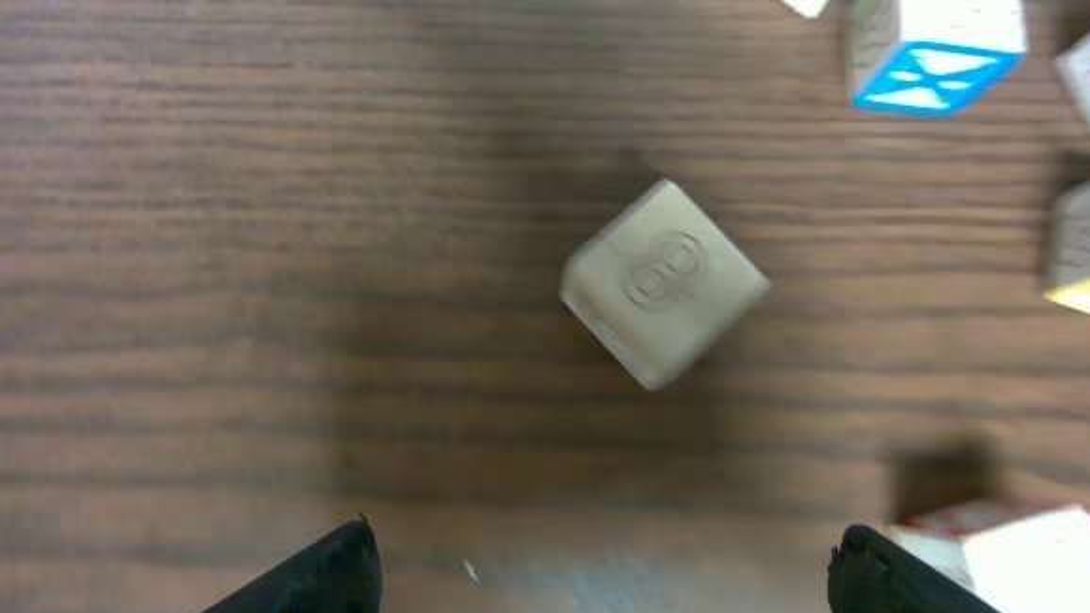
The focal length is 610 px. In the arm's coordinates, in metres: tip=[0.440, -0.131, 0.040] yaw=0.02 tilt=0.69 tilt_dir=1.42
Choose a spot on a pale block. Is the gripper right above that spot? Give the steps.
Pale block: at (660, 281)
Spot straight below the gripper: (572, 530)
Offset right in the image ≈ 0.013 m
Offset up in the image ≈ 0.051 m
Image right, in the arm's axes = (cos(yaw), sin(yaw)) = (cos(0.02), sin(0.02)) = (1.000, 0.020)
Image up, in the arm's axes = (-sin(yaw), cos(yaw)) = (-0.020, 1.000)
Move = offset right × image right + offset up × image up = 0.013 × (1.000, 0.020) + 0.051 × (-0.020, 1.000) = (0.012, 0.051) m
Goal = tip + move = (0.440, -0.131) + (0.012, 0.051) = (0.452, -0.080) m
Length of the move = √(0.012² + 0.051²) = 0.052 m
Lined up (within 0.02 m)? 0.052 ≥ 0.02, so no
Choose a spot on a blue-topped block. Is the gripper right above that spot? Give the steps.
Blue-topped block: at (936, 76)
Spot straight below the gripper: (572, 530)
Offset right in the image ≈ 0.090 m
Offset up in the image ≈ 0.115 m
Image right, in the arm's axes = (cos(yaw), sin(yaw)) = (cos(0.02), sin(0.02)) = (1.000, 0.020)
Image up, in the arm's axes = (-sin(yaw), cos(yaw)) = (-0.020, 1.000)
Move = offset right × image right + offset up × image up = 0.090 × (1.000, 0.020) + 0.115 × (-0.020, 1.000) = (0.088, 0.117) m
Goal = tip + move = (0.440, -0.131) + (0.088, 0.117) = (0.528, -0.014) m
Length of the move = √(0.088² + 0.117²) = 0.146 m
Lined up (within 0.02 m)? 0.146 ≥ 0.02, so no
